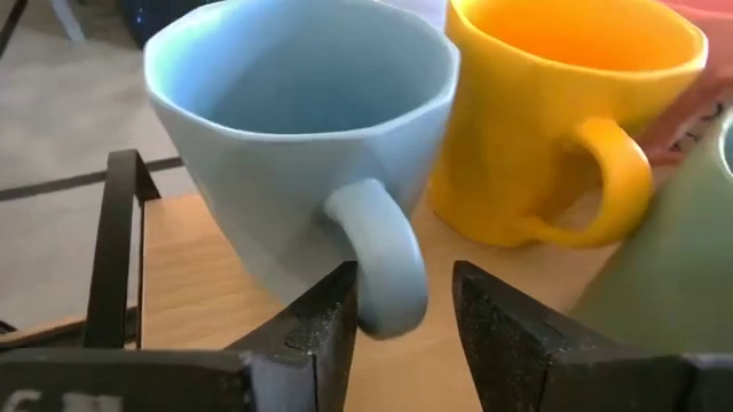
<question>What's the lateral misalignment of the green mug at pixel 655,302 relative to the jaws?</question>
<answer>right by 6.6 centimetres</answer>
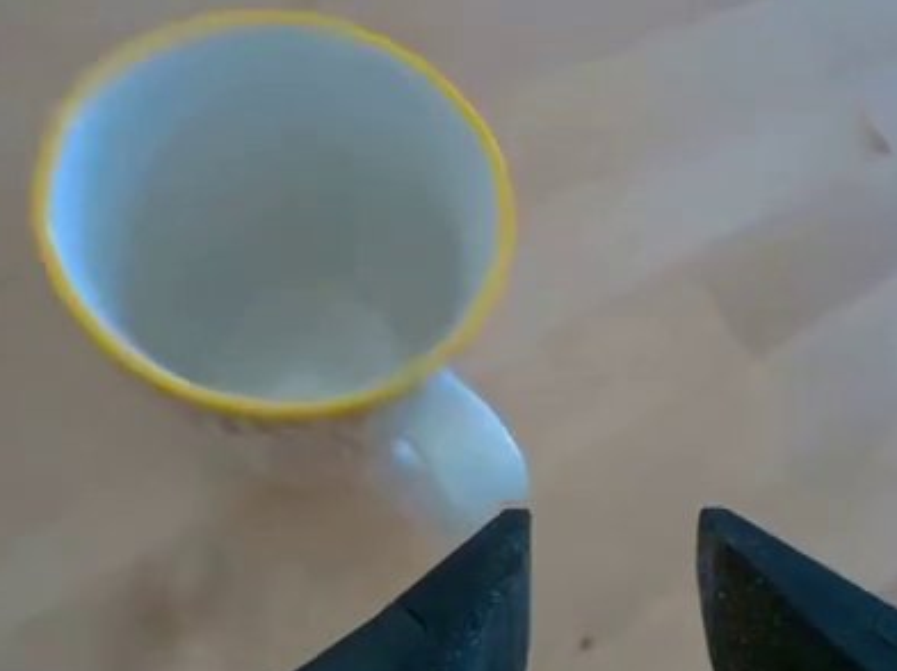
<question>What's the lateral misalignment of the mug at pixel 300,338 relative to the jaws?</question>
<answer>left by 8.9 centimetres</answer>
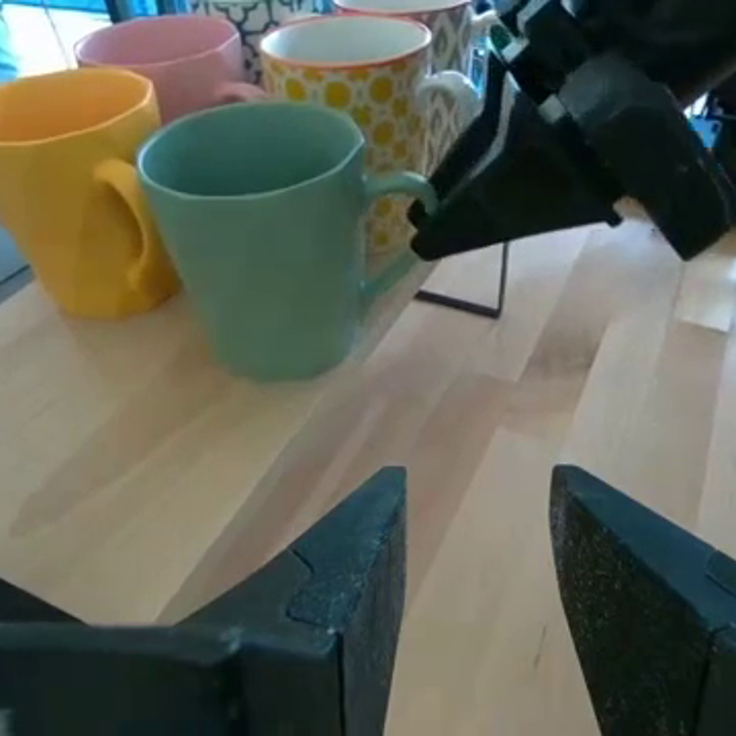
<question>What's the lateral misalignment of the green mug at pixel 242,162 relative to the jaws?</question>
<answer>left by 9.0 centimetres</answer>
